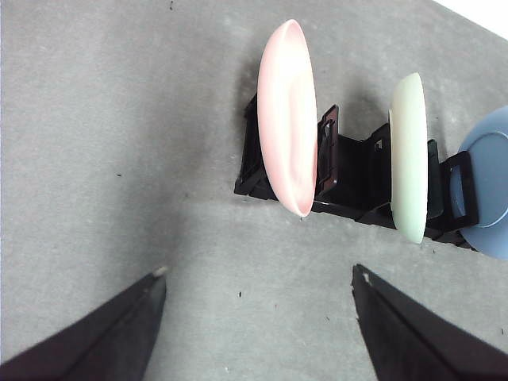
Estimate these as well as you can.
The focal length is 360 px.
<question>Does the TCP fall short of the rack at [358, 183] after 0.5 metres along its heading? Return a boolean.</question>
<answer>False</answer>
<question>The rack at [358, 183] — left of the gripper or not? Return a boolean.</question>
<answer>False</answer>
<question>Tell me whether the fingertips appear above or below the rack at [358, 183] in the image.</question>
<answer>Below</answer>
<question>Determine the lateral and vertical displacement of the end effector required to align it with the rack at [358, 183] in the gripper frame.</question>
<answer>0.133 metres to the right, 0.091 metres down</answer>
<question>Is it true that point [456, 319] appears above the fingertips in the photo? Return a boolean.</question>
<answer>False</answer>
